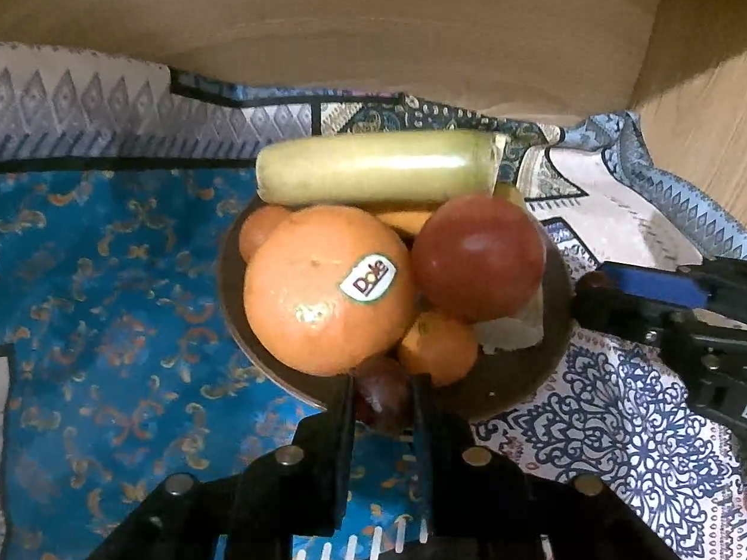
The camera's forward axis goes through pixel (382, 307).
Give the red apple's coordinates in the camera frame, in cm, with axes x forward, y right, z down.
(11.8, 3.1, -1.3)
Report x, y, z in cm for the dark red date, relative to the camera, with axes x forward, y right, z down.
(11.2, 0.0, 3.1)
